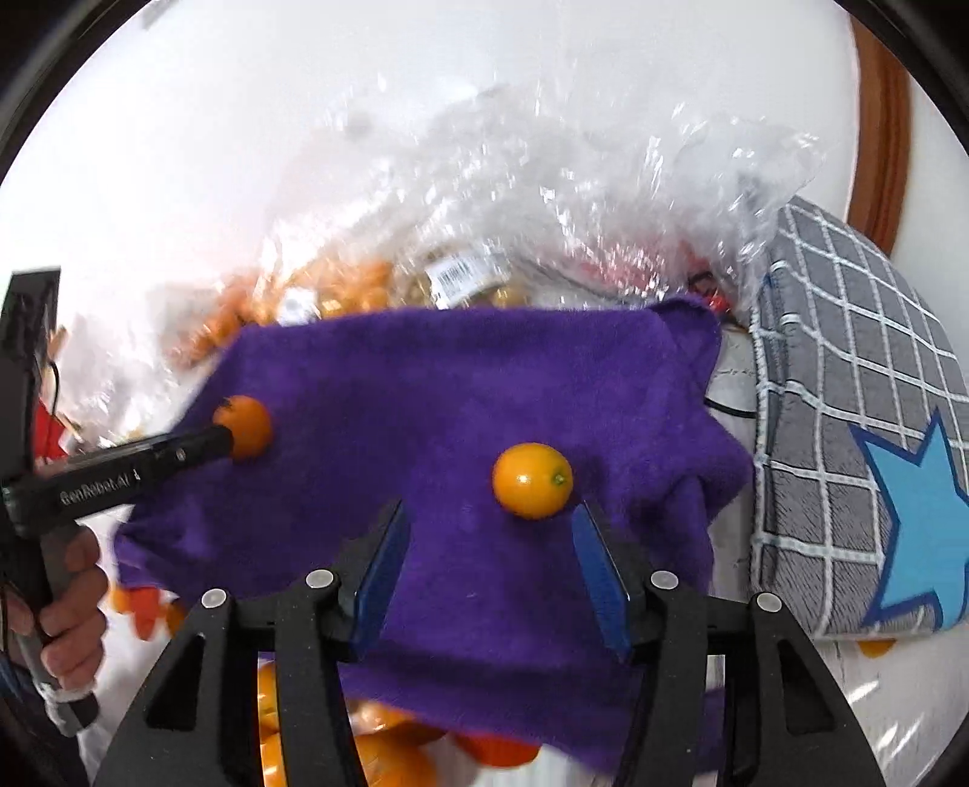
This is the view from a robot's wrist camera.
gripper aperture needed for the kumquat at pixel column 532, row 480, in centimeters?
=> 3.4 cm.
Estimate the distance that separates the kumquat at pixel column 532, row 480 and the mandarin at pixel column 246, row 425. In centimeters, please.
=> 18.0 cm.
Which is at a greater distance from the camera, the kumquat at pixel column 532, row 480 or the mandarin at pixel column 246, row 425?
=> The mandarin.
